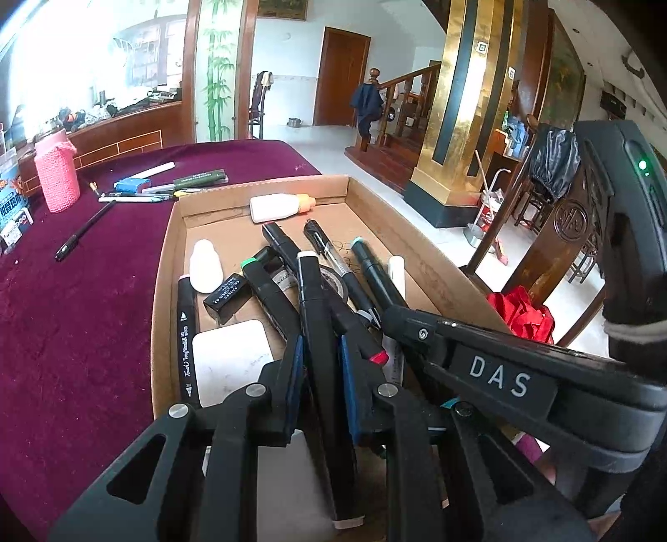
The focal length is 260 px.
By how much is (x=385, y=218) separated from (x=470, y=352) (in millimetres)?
199

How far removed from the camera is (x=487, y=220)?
1770mm

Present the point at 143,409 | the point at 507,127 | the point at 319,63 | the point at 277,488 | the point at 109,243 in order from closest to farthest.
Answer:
the point at 277,488, the point at 143,409, the point at 109,243, the point at 507,127, the point at 319,63

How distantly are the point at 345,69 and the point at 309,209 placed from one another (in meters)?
5.03

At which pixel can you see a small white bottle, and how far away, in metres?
[204, 267], 0.177 metres

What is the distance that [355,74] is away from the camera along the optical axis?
3.77m

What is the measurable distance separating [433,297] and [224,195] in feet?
0.74

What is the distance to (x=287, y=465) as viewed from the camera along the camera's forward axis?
3.21 inches

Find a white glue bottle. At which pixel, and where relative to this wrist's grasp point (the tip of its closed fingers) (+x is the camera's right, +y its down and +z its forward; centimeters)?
[277,207], offset (-4.4, -10.3, 12.5)

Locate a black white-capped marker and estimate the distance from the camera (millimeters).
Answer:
[310,292], 132 millimeters

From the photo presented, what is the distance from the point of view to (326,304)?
0.13 meters

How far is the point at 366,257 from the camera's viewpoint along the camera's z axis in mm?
190

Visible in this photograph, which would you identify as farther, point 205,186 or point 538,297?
point 538,297

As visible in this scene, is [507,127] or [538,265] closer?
[538,265]

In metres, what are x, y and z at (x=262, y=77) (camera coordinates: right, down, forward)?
(-0.656, -2.230, 2.258)

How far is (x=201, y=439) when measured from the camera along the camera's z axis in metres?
0.06

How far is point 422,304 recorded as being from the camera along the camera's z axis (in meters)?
0.20

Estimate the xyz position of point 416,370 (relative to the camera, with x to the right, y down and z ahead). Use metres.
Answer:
(0.054, 0.055, 0.130)

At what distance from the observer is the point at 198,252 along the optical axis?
0.19m

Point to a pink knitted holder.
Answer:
[56,175]

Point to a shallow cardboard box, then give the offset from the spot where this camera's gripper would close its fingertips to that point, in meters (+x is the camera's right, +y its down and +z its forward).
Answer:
(166, 249), offset (-0.123, -0.054, 0.049)

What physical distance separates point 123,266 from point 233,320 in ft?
0.48
